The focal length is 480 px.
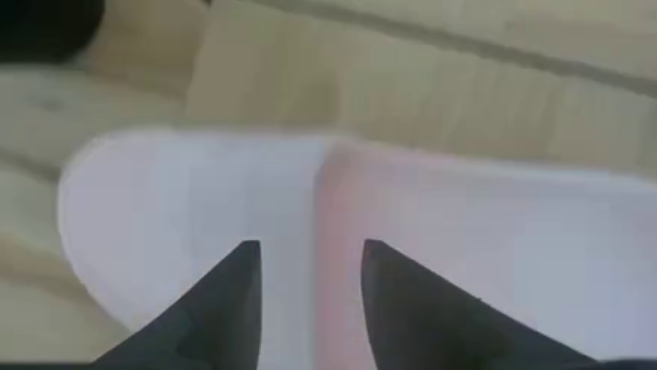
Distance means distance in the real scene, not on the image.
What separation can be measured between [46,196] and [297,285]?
0.655ft

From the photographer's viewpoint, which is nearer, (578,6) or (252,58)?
(252,58)

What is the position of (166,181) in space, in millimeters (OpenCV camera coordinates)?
(-62, -1, 177)

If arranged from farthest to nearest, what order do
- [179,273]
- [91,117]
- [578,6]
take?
[91,117], [578,6], [179,273]

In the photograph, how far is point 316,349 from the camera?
6.79 inches

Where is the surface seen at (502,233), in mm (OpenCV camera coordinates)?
(70, 20, 206)

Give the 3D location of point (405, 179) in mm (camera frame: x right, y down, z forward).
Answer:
(31, -2, 205)

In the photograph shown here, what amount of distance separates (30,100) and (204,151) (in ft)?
0.590

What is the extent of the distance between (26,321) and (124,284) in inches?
6.28

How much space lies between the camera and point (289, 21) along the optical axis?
0.699 feet

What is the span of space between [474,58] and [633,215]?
8.7cm

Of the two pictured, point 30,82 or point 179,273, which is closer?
point 179,273

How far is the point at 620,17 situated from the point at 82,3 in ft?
0.886

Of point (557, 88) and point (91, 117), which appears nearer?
point (557, 88)

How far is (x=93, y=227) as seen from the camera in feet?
0.612

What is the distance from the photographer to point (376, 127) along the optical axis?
21.2 centimetres

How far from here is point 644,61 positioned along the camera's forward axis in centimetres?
24.3

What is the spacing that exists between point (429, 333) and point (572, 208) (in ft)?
0.504

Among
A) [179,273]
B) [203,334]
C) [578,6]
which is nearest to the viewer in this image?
[203,334]

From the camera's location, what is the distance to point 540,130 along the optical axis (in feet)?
0.675

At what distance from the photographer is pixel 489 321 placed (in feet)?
0.234

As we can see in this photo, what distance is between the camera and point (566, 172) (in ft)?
0.674

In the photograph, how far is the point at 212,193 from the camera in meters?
0.172
